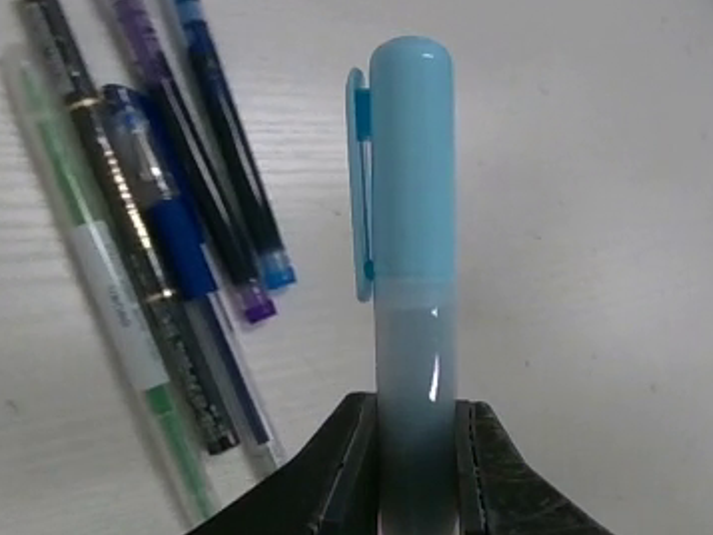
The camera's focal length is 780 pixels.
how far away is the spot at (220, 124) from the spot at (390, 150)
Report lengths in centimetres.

12.8 centimetres

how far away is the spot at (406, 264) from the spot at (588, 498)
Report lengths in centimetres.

20.1 centimetres

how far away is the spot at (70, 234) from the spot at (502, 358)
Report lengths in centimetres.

15.1 centimetres

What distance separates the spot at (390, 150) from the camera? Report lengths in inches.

5.1 inches

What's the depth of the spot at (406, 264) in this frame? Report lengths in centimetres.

13.1 centimetres

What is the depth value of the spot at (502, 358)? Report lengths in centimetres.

28.5 centimetres

